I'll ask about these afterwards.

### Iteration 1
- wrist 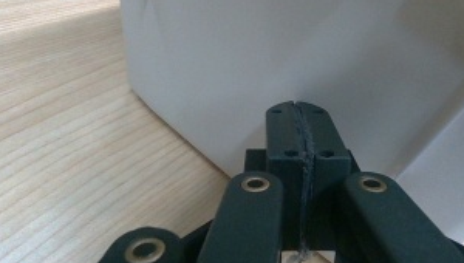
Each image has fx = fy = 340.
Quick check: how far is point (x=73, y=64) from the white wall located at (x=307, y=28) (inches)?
About 5.8 in, straight-line.
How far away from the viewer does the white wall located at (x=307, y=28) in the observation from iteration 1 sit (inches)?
It's roughly 3.4 in from the lens.

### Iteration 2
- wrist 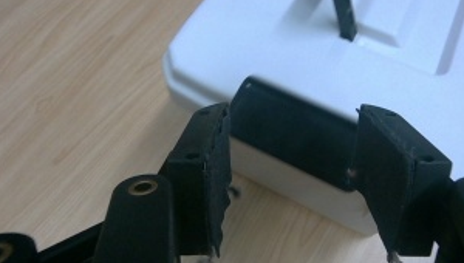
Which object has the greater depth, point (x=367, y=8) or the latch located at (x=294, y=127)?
It would be point (x=367, y=8).
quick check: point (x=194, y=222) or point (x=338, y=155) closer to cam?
That would be point (x=194, y=222).

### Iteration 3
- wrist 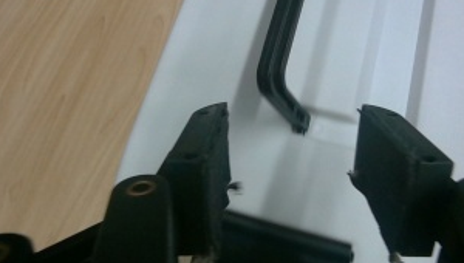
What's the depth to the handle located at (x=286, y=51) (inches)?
The depth is 5.4 in.
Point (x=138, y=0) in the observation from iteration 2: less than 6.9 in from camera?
no
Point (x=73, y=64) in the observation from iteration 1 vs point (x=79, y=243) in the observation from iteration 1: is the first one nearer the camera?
no

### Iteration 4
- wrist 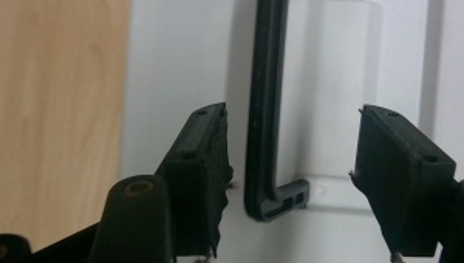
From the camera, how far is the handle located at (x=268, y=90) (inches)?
I'd say 4.5 in.
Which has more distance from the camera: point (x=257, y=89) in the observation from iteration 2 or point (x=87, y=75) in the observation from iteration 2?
I'd go with point (x=87, y=75) in the observation from iteration 2.
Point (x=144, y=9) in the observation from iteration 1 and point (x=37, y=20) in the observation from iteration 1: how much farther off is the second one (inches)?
3.0 in farther.

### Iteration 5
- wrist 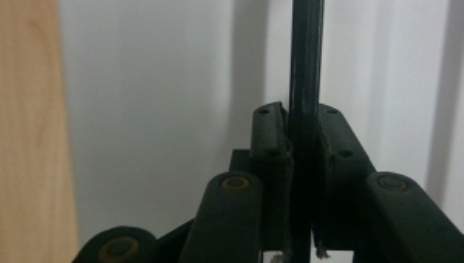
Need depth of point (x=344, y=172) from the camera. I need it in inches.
3.0 in or so.
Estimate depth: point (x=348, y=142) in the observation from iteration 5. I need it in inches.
It's about 3.2 in away.
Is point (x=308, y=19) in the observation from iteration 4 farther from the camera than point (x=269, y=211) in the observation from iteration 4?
yes
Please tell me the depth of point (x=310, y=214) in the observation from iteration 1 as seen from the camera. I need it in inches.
3.2 in, roughly.
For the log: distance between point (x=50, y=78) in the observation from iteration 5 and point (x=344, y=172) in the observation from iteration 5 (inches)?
Around 10.3 in, point to point.
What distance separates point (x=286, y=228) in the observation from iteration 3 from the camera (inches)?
Somewhere near 6.0 in.
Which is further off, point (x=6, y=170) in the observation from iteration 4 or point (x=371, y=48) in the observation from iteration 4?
I'd go with point (x=6, y=170) in the observation from iteration 4.
